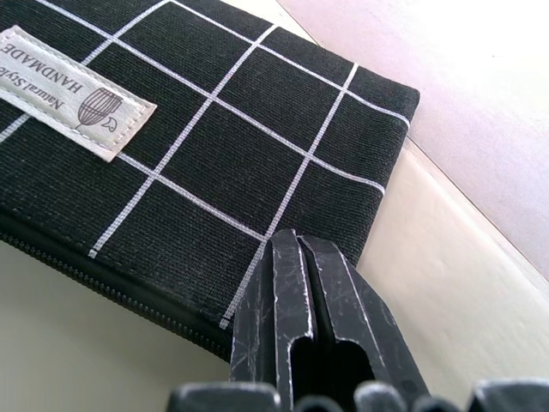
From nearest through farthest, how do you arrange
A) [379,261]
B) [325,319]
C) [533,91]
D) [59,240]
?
[325,319], [59,240], [379,261], [533,91]

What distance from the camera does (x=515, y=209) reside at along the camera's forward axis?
0.139 m

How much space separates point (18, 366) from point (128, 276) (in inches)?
1.48

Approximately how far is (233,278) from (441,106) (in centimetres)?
13.3

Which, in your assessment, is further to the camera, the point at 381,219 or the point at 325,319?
the point at 381,219

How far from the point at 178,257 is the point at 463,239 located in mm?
103

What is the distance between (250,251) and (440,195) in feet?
0.278

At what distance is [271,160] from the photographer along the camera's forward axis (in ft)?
0.371

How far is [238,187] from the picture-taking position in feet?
0.349

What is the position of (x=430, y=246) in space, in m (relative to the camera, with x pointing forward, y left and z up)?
(0.123, -0.058, -0.015)

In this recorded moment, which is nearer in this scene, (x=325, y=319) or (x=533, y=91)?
(x=325, y=319)

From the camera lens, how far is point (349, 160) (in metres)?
0.119

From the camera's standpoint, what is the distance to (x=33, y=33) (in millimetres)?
115

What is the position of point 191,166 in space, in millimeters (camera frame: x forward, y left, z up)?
(106, 24, 12)

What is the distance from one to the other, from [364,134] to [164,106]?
0.234 ft

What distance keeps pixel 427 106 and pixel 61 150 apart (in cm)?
15.2

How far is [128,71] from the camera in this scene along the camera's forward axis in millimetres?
116

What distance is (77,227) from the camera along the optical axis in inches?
3.51

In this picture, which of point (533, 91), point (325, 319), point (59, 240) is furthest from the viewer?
point (533, 91)

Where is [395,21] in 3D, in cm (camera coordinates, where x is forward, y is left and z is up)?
(18.6, -6.9, 10.1)

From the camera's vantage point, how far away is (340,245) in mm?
105

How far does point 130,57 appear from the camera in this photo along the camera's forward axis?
11.8 centimetres

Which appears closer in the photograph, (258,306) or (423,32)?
(258,306)
